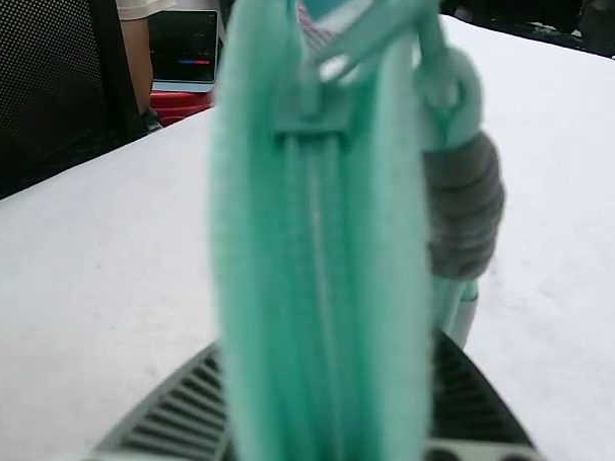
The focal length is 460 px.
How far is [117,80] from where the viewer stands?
21.40 inches

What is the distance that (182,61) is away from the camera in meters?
1.178

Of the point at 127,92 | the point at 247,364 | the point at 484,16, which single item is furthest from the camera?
the point at 484,16

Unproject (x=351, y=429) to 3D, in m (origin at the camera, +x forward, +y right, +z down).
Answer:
(0.124, 0.012, 0.054)

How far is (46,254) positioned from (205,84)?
887 millimetres

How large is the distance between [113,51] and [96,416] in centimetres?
42.1

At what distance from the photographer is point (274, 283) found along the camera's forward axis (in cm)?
12.2

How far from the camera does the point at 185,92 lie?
1.115 meters

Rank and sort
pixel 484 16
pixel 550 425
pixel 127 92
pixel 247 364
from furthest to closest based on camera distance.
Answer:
pixel 484 16 → pixel 127 92 → pixel 550 425 → pixel 247 364

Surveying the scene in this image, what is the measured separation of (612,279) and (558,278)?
3.2 cm

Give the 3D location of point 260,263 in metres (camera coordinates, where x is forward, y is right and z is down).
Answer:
(0.120, -0.012, 0.009)

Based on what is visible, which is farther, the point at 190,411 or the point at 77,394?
the point at 77,394

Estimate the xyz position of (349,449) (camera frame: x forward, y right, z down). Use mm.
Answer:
(124, 11, 59)

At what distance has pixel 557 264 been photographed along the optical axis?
0.295 meters

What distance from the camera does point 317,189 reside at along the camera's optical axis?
124mm

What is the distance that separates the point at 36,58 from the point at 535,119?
49.3 centimetres

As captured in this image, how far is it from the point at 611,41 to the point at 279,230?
5.746 feet

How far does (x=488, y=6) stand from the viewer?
5.519ft

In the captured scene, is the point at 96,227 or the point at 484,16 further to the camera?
the point at 484,16

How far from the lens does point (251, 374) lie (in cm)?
11.8

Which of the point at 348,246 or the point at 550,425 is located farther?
the point at 550,425

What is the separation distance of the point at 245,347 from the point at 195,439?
0.078 ft

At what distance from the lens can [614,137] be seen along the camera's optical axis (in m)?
0.391
